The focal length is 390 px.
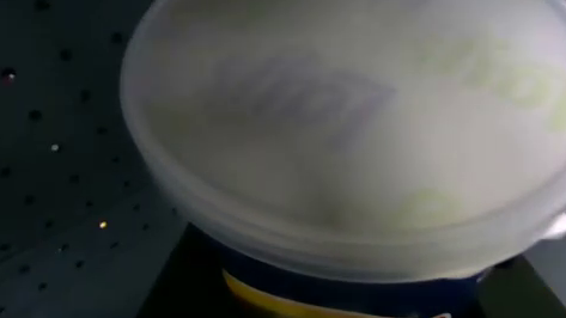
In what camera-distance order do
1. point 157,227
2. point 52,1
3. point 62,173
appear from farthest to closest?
point 157,227 → point 62,173 → point 52,1

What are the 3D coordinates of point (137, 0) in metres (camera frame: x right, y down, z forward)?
(-0.084, -0.092, 0.232)

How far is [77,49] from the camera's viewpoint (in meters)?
0.227

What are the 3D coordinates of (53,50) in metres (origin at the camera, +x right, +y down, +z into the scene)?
(-0.125, -0.059, 0.221)

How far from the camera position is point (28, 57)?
216 millimetres

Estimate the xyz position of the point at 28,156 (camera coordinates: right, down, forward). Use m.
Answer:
(-0.154, -0.002, 0.245)

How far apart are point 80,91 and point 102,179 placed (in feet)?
0.223

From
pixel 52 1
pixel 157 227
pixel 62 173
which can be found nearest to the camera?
pixel 52 1

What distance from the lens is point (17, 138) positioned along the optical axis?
236 mm

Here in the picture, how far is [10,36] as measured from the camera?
0.207m

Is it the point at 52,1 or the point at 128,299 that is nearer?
the point at 52,1

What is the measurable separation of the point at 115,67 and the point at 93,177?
0.263ft

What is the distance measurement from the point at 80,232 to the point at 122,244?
0.118 feet

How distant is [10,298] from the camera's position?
28.0cm

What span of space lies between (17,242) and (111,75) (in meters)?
0.130

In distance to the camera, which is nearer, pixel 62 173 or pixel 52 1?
pixel 52 1

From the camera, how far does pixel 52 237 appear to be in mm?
281

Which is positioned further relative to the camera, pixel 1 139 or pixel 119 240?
pixel 119 240

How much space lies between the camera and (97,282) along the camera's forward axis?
298 mm

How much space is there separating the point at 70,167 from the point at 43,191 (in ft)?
0.072

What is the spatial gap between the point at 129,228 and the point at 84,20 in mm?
163

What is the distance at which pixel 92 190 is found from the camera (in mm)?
281

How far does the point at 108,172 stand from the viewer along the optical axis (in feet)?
0.920
